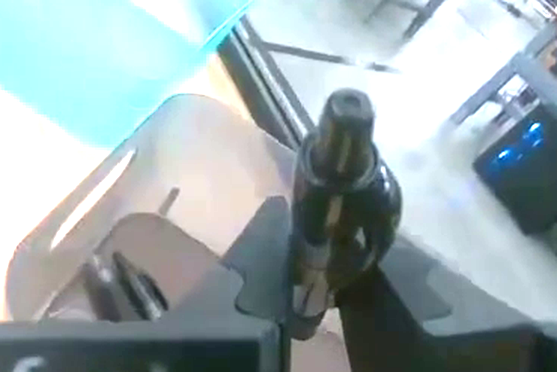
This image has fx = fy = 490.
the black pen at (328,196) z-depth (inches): 2.8
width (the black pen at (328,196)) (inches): 0.6
